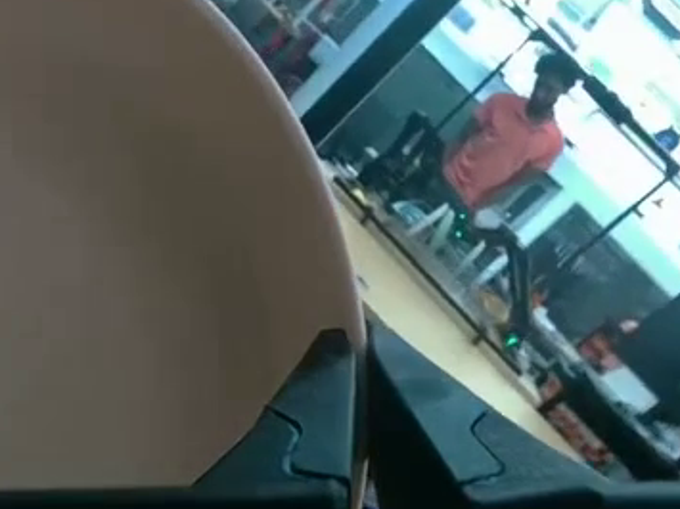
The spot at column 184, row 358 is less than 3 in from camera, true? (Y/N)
N
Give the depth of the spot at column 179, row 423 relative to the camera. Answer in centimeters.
13.4
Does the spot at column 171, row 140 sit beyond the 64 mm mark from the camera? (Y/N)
Y
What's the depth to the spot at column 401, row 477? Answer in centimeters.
7.7
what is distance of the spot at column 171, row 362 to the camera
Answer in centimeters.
13.5
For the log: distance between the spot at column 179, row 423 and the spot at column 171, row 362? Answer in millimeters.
13
